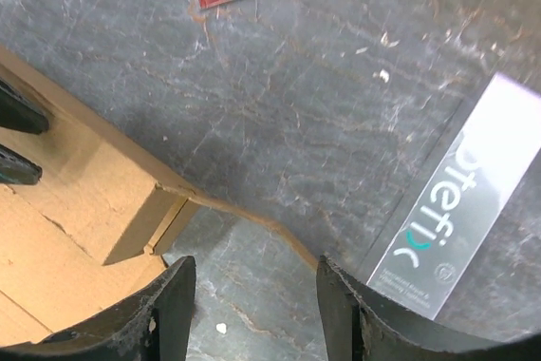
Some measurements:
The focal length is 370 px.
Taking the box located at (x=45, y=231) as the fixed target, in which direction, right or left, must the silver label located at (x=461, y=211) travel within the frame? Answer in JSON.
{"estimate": "left"}
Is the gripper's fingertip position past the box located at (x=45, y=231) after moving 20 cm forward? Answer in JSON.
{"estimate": true}
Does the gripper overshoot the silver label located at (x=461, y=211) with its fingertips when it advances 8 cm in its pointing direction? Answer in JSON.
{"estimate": true}
